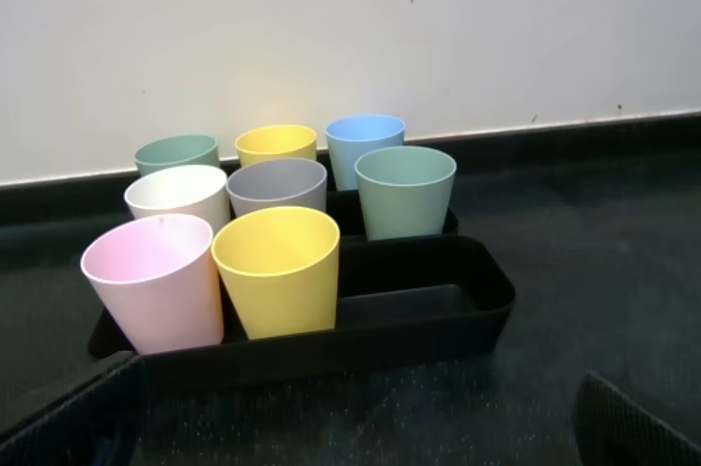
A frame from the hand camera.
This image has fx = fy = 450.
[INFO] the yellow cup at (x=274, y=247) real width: 6 cm.
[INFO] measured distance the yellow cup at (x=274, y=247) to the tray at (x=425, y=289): 13 cm.
